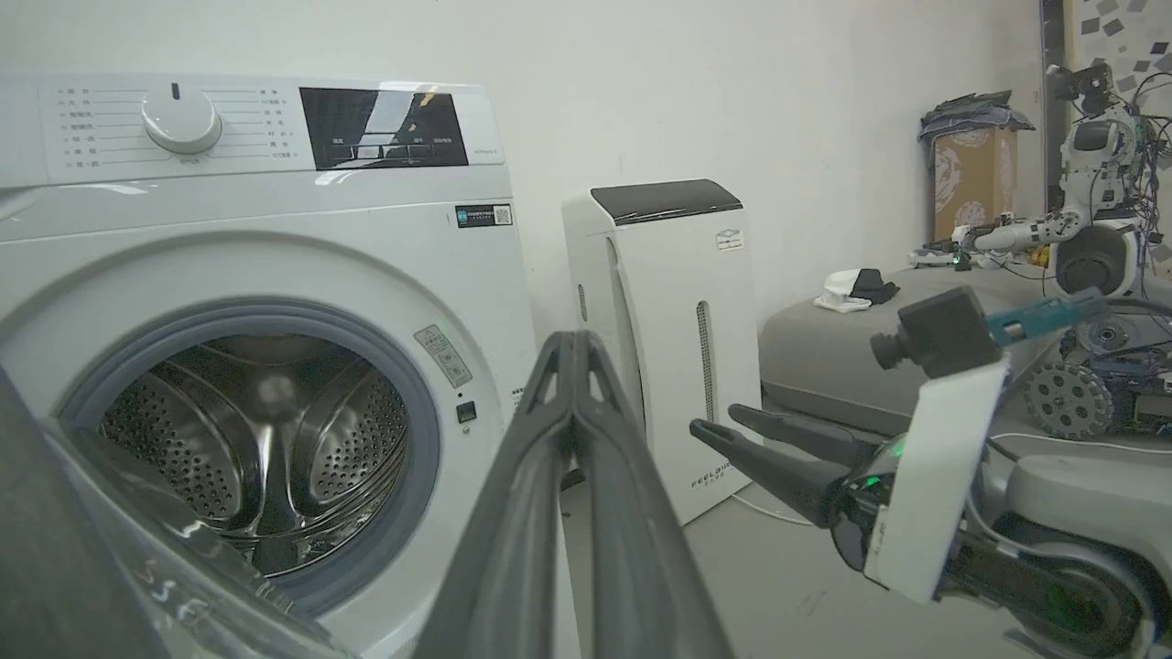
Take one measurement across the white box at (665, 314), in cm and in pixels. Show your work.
Real size ~ 74.9 cm
Endpoints: (649, 183), (691, 519)
Size in the image = sqrt((691 - 649)**2 + (519 - 183)**2) = 339 px
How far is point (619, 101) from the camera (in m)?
1.162
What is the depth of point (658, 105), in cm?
122.3
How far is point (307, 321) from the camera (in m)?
0.434
